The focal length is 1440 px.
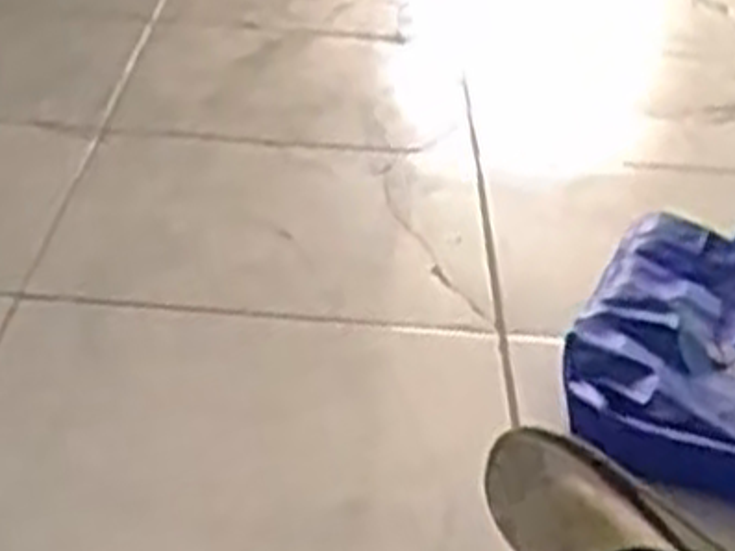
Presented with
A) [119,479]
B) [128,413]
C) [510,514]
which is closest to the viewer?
[510,514]

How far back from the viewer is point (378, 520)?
0.975m

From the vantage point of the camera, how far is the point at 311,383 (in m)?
1.142

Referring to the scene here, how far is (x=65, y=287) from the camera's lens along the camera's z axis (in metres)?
1.245

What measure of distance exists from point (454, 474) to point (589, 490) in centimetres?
17.9

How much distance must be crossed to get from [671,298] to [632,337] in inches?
5.53

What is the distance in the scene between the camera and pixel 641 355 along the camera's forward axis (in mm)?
1119

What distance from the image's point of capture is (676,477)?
1.030 metres

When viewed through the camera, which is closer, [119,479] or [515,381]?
[119,479]

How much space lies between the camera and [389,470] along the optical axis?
3.335 ft

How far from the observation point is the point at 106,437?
1045mm

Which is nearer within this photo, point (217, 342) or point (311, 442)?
point (311, 442)

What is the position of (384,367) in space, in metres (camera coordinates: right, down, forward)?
(0.013, 0.074, 1.167)

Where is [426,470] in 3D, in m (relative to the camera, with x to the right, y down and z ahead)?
(0.042, 0.139, 1.020)

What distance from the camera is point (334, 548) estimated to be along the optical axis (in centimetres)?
94.2

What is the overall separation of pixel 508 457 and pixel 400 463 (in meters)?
0.157

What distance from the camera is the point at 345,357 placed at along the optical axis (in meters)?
1.189

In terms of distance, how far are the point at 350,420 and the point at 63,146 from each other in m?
0.584

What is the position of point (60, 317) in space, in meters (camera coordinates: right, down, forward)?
(-0.262, 0.036, 1.223)

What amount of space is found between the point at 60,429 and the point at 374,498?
9.57 inches

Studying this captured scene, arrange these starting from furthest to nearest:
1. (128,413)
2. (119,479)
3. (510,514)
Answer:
(128,413), (119,479), (510,514)

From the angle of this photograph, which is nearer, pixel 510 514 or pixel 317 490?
pixel 510 514

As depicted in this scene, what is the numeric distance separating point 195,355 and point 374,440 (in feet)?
0.682
